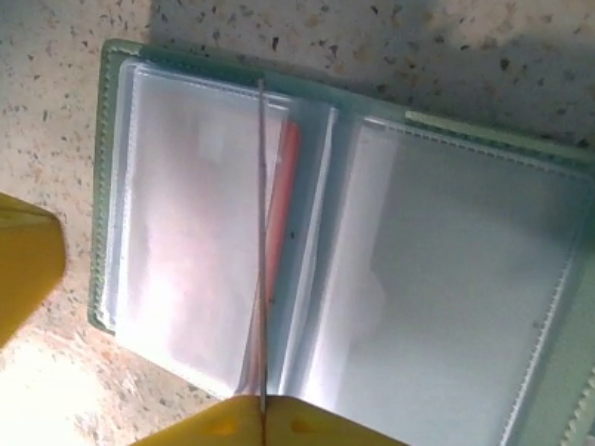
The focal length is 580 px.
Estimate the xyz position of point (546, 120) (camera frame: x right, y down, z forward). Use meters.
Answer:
(0.054, -0.022, 0.129)

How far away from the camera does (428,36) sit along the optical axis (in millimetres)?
137

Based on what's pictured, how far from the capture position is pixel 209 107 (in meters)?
0.157

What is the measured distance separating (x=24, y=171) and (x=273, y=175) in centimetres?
12.5

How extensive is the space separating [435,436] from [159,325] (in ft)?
0.294

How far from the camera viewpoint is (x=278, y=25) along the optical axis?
155 millimetres

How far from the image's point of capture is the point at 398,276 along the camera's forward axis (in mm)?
147

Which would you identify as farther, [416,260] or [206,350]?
[206,350]

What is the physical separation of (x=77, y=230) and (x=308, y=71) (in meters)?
0.115

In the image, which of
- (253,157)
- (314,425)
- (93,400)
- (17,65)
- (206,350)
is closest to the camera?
(314,425)

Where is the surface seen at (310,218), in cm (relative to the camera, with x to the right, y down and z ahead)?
(0.3, -0.1, 15.3)

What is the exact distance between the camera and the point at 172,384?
0.681 feet

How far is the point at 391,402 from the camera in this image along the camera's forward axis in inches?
6.12

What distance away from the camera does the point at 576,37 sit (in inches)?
4.83

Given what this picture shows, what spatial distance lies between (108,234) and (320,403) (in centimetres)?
8.9

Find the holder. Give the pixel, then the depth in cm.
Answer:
(461,279), 13.9 cm

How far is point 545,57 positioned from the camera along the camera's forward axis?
0.414 feet

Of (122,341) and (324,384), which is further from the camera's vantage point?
(122,341)
